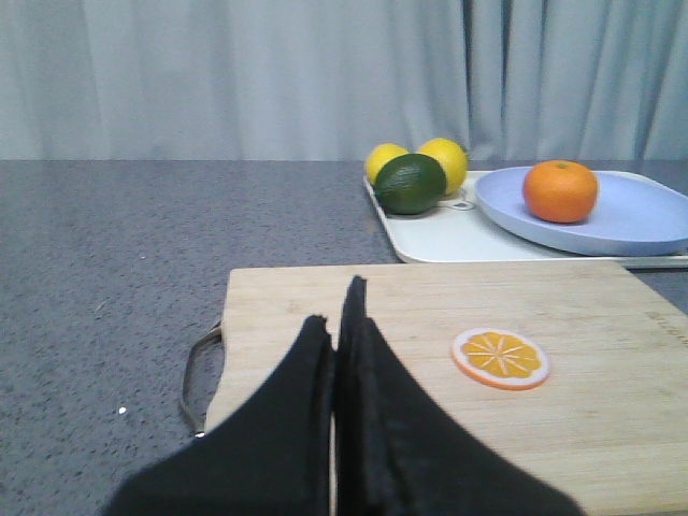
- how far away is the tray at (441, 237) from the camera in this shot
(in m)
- 0.532m.
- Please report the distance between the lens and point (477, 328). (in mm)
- 350mm.
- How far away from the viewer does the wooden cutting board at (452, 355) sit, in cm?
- 32.6cm.
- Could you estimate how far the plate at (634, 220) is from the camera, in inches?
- 22.9in.
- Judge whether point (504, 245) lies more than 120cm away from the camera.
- No.
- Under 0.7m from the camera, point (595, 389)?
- Yes.
